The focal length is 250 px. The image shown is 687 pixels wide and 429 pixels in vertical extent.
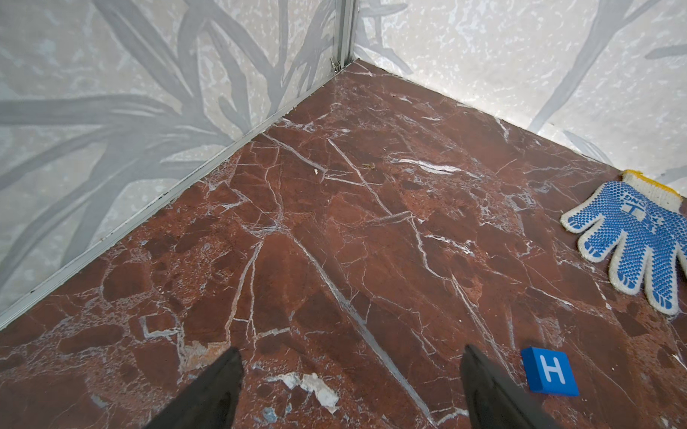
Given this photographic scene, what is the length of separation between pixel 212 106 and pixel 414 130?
0.288 m

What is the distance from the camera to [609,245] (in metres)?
0.293

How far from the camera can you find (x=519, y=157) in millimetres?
379

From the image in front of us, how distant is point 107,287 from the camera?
0.215 metres

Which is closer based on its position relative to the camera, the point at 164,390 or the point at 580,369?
the point at 164,390

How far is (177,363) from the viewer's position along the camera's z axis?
19.0 centimetres

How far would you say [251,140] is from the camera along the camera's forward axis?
0.333 meters

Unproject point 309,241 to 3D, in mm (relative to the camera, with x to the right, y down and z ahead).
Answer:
(-35, 26, 260)

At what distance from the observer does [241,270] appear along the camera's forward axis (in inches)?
9.25

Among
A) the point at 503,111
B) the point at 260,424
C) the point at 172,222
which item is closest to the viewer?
the point at 260,424

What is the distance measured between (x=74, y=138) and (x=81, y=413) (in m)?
0.211

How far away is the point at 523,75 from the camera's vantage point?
0.415m

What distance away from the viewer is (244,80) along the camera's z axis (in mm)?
369

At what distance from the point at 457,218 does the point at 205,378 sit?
0.287 meters

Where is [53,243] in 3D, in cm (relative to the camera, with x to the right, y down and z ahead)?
(-28.6, 2.7, 25.4)

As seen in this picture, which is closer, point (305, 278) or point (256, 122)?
point (305, 278)

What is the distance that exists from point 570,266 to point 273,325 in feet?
1.054

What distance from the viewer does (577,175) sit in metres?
0.370

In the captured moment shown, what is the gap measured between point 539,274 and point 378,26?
1.551ft

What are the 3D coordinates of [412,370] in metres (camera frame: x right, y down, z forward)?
(0.056, 0.119, 0.203)

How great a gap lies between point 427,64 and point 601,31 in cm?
24.1

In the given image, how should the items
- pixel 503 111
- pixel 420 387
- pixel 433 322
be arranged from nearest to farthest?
pixel 420 387, pixel 433 322, pixel 503 111

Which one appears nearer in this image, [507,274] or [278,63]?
[507,274]
